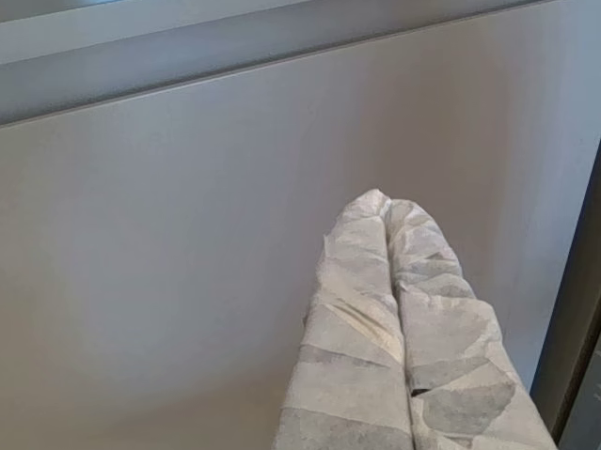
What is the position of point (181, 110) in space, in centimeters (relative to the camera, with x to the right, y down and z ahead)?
(-6.2, -6.0, 32.7)

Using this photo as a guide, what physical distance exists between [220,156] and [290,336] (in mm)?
175

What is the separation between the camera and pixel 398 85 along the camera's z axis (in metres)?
0.396

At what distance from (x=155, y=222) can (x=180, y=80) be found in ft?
0.267

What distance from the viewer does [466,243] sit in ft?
1.733

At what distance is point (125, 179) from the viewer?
1.081 ft

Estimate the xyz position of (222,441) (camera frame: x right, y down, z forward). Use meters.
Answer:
(-0.064, 0.178, 0.497)

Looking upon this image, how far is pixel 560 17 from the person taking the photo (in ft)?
1.445

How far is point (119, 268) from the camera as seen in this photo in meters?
0.357

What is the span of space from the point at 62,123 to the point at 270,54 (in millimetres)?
117

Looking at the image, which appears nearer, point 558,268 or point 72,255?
point 72,255

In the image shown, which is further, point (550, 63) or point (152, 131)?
point (550, 63)

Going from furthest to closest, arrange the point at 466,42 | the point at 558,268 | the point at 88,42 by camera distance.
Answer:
the point at 558,268, the point at 466,42, the point at 88,42

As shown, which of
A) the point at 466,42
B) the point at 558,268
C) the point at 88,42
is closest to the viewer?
the point at 88,42

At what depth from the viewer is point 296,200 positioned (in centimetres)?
40.0

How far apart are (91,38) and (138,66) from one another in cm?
2.8

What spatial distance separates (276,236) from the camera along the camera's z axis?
0.407 m

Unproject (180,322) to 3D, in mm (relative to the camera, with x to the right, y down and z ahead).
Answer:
(-79, 65, 404)

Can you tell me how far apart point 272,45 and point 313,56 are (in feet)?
0.082

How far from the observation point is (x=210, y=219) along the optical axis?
14.66 inches

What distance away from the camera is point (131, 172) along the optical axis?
0.330 metres
